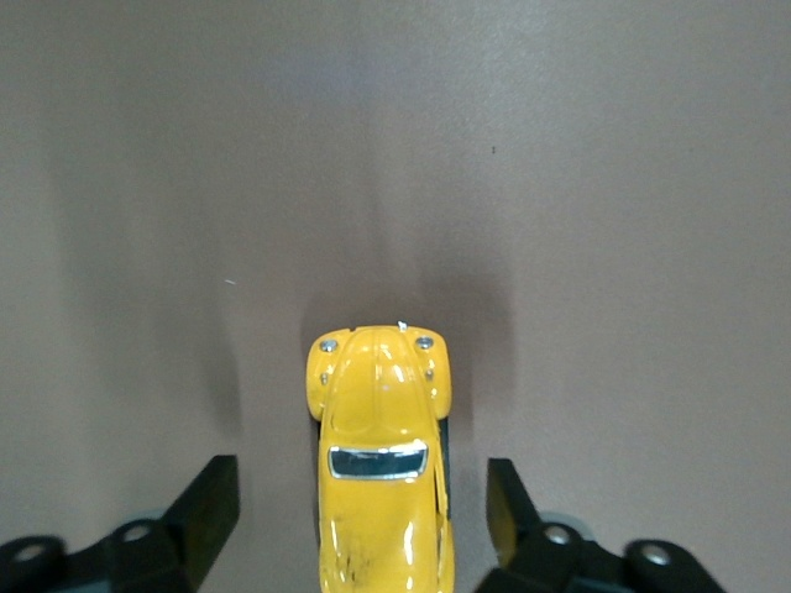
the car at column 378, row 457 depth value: 137mm
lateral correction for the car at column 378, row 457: 5mm to the right
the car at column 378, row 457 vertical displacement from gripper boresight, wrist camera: 17mm up
